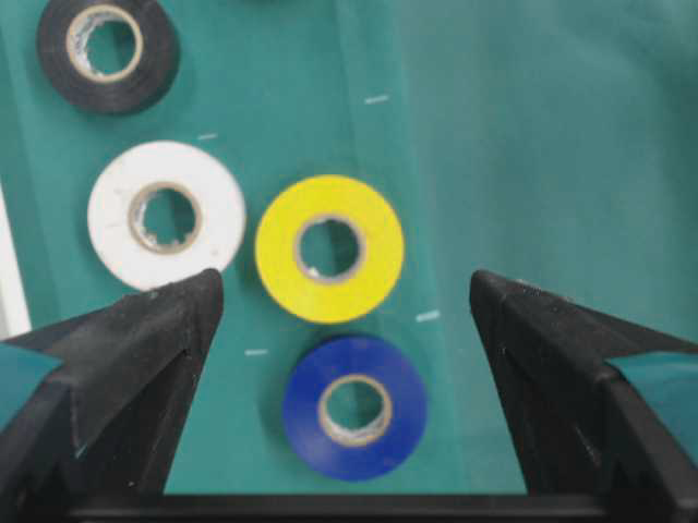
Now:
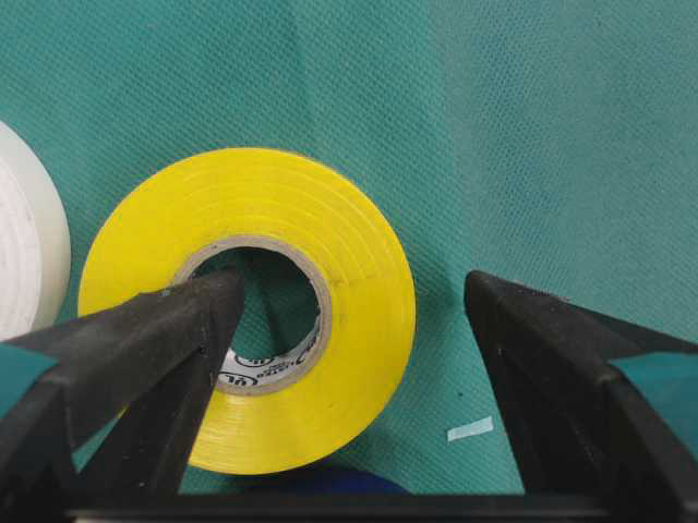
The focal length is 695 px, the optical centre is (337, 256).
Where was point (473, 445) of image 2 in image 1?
[430, 326]
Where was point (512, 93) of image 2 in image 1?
[448, 158]
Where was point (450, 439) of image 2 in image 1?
[418, 321]
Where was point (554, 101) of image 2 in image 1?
[467, 162]
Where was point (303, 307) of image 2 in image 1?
[350, 252]
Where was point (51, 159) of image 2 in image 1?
[239, 179]
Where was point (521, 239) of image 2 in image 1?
[452, 226]
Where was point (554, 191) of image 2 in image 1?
[468, 204]
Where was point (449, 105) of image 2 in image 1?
[419, 162]
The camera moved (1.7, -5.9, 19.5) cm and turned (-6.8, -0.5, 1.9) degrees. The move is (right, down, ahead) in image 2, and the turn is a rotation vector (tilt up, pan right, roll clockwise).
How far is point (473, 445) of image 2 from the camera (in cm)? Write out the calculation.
Same point in image 1: (430, 326)
Lens distortion: small
Without the rotation = (430, 326) rotated by (6.8, 0.5, -1.9) degrees = (437, 240)
Shift in y = 240 - 445 = -205 px
Pixels from centre = 240 - 256 = -16 px
Depth = (focal length × move down - pixels from centre × move ahead) / shift = (695 × (-5.9) - (-16) × 19.5) / (-205) = (-4100.5 - (-312)) / (-205) = -3788.5 / (-205) = 18.5 cm
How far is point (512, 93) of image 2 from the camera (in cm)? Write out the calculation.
Same point in image 1: (448, 158)
Lens distortion: small
Without the rotation = (448, 158) rotated by (6.8, 0.5, -1.9) degrees = (452, 68)
Shift in x = 452 - 512 = -60 px
Pixels from centre = 452 - 337 = 115 px
Depth = (focal length × move right - pixels from centre × move ahead) / shift = (695 × 1.7 - 115 × 19.5) / (-60) = (1181.5 - 2242.5) / (-60) = -1061 / (-60) = 17.7 cm
